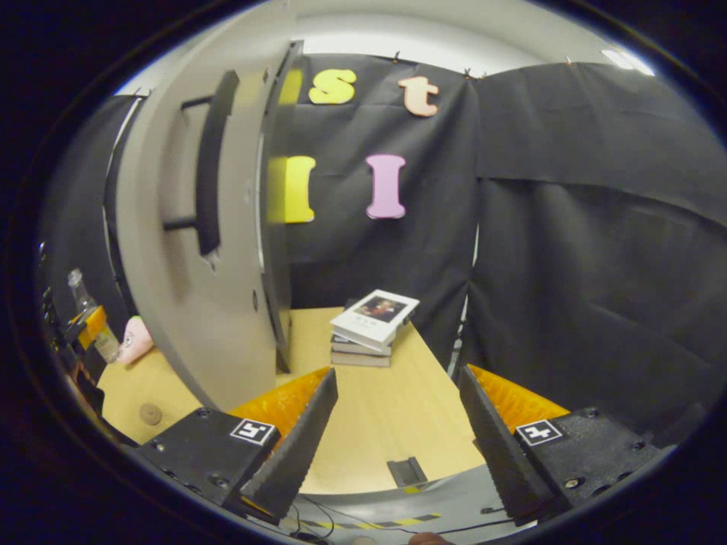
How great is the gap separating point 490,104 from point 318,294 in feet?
3.542

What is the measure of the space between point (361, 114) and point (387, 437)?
42.05 inches

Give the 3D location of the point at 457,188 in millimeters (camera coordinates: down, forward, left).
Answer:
(-361, 816, -343)

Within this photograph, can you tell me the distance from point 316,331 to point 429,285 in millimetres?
492

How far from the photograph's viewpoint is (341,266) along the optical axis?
0.890 meters

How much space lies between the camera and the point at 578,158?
15.97 inches

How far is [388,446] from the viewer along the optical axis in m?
0.342

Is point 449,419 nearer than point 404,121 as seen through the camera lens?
Yes

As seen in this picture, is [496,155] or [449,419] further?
[496,155]

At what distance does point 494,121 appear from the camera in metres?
0.639

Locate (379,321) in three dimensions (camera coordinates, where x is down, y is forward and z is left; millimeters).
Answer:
(138, 594, -37)

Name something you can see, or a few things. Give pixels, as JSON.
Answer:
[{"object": "small dark block", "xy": [407, 471]}, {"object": "bottle", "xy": [79, 288]}, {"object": "door handle", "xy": [210, 163]}, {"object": "white cabinet door", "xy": [191, 295]}, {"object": "coaster", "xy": [151, 413]}]

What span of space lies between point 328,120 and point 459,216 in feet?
2.108

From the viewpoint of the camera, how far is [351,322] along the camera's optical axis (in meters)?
0.592

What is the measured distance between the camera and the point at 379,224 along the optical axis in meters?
0.853

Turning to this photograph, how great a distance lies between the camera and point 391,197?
0.821 m

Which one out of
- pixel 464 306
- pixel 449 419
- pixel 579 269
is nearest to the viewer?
pixel 449 419

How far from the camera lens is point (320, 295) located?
91.9 centimetres
